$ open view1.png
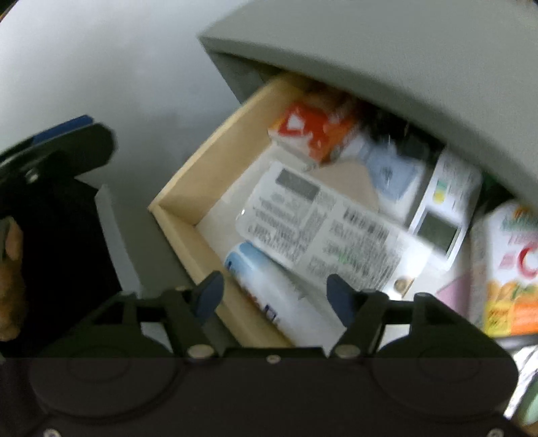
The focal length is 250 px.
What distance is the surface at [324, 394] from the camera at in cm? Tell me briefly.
About 4.2 cm from the camera.

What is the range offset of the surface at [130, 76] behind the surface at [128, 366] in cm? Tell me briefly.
Just about 25.3 cm.

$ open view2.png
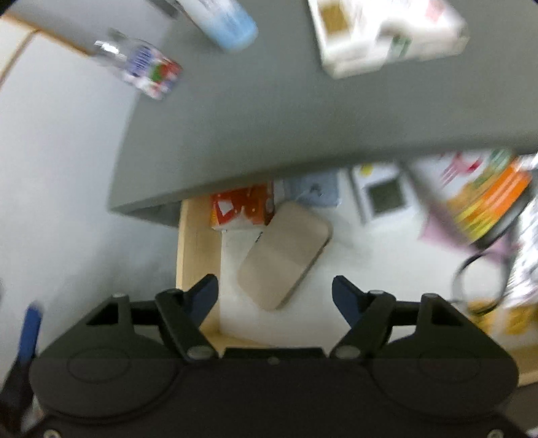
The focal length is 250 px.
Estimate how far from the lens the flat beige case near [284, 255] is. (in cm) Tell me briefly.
About 25.2 cm.

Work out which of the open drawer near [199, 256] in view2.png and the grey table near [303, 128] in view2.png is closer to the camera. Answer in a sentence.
I'd say the grey table.

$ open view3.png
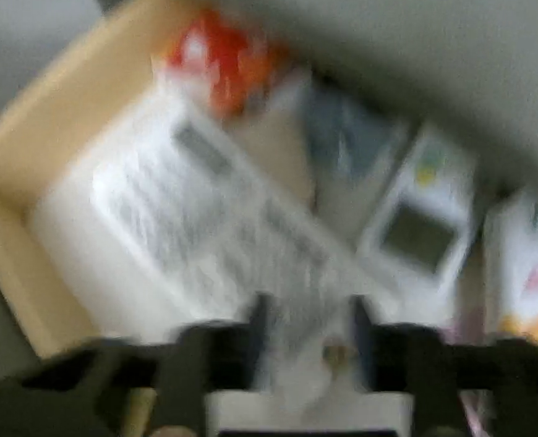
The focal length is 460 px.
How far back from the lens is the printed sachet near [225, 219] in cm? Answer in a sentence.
That's 26.0 cm.

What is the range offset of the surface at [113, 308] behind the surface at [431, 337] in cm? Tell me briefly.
18.5 cm behind.

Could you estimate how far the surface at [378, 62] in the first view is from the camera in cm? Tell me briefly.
Somewhere near 11.2 cm.

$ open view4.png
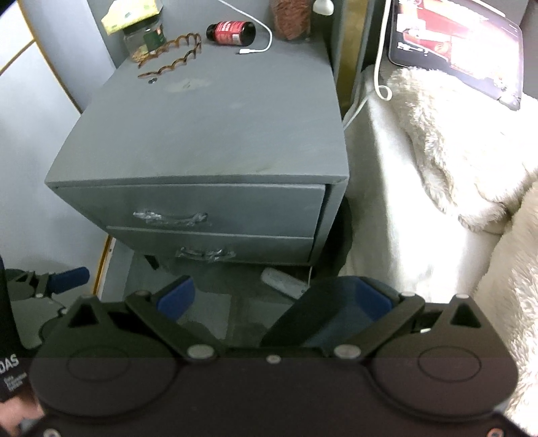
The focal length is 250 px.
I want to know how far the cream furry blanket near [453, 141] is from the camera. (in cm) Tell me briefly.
About 23.8 cm.

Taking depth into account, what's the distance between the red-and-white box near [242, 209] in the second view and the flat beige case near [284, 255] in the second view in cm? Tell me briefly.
Around 7.6 cm, point to point.

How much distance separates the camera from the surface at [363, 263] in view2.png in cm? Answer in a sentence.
That's 21.6 cm.

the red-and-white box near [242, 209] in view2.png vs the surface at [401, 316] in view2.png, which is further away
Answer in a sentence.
The red-and-white box near [242, 209] in view2.png is further away.

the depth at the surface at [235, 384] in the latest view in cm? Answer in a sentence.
The depth is 4.3 cm.

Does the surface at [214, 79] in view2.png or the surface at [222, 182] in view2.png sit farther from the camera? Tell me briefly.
Probably the surface at [214, 79] in view2.png.

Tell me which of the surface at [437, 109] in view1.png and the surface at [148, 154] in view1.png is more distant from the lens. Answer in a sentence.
The surface at [148, 154] in view1.png is the more distant one.

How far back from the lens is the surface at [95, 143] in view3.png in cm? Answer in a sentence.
It's 32.3 cm away.

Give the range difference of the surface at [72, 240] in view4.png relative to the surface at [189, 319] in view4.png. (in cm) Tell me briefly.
Estimated -19.1 cm.

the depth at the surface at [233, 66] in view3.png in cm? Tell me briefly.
Depth: 29.5 cm.

